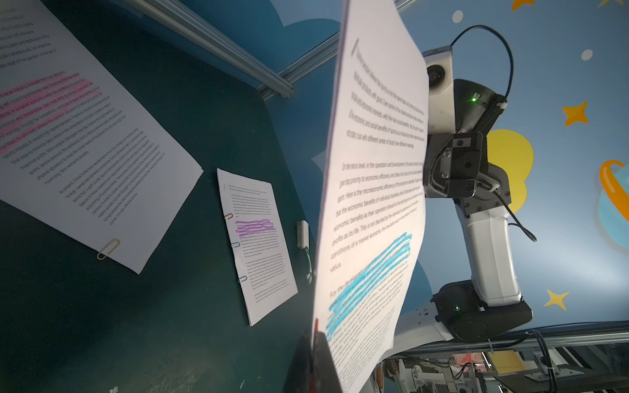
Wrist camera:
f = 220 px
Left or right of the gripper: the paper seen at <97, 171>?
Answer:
Left
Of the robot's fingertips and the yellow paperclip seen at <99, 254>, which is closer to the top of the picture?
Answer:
The yellow paperclip seen at <99, 254>
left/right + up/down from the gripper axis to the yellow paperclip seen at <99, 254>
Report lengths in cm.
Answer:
23.3 cm left; 5.8 cm down
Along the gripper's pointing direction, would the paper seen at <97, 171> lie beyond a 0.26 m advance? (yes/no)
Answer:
No
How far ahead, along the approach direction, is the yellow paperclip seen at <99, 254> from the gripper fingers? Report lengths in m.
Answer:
0.135 m
